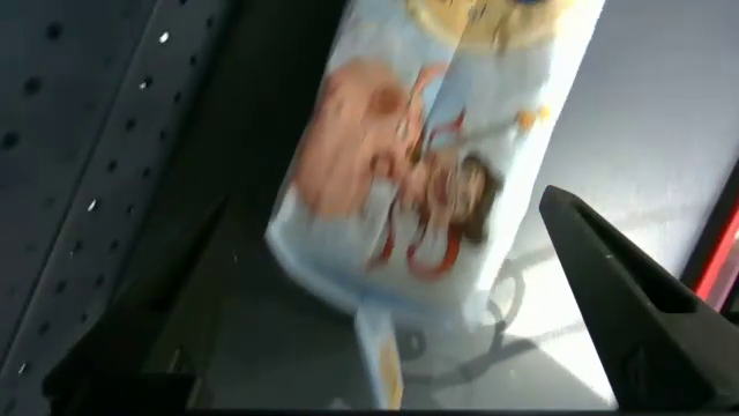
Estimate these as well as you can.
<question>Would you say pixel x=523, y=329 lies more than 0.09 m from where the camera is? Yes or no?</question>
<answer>Yes.</answer>
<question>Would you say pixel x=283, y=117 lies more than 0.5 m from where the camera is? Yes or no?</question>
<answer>No.</answer>
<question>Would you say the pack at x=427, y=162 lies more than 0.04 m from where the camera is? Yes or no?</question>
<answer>Yes.</answer>
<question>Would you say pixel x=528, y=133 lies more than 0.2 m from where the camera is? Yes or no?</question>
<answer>No.</answer>
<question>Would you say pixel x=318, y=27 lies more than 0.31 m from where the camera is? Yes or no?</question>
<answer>No.</answer>
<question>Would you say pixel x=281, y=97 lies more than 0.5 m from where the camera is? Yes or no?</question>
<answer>No.</answer>
